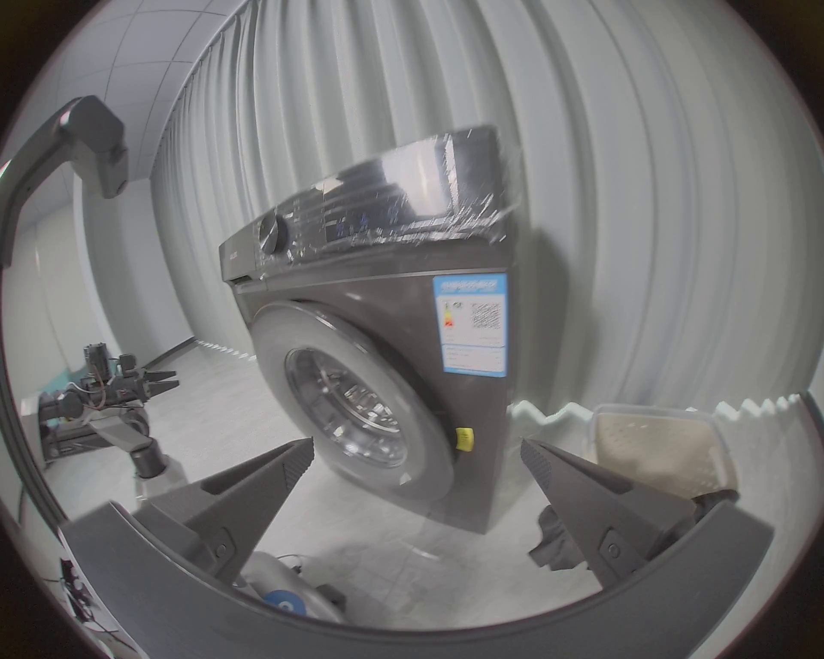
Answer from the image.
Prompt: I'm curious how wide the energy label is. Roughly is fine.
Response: 7 centimeters

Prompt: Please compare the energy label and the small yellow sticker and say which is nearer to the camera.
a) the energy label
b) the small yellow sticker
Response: a)

